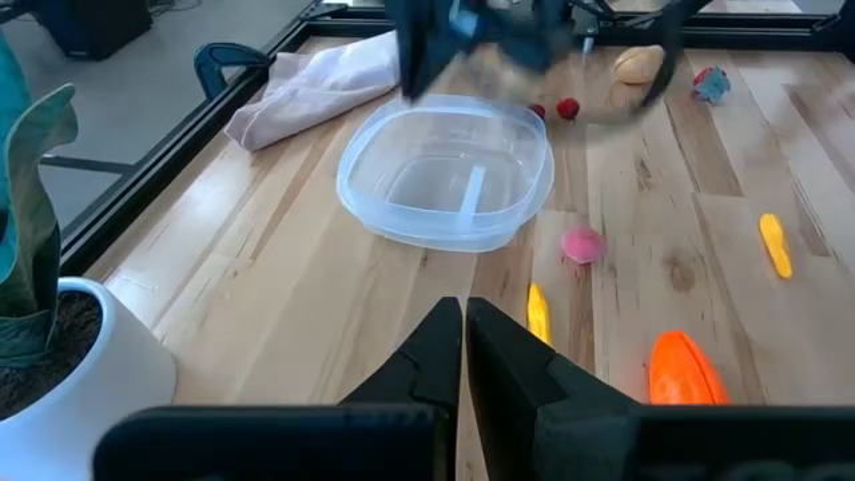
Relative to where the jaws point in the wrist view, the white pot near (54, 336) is 6 cm down.
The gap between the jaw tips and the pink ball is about 26 cm.
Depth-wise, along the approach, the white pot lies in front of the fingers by 9 cm.
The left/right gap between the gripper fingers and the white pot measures 20 cm left.
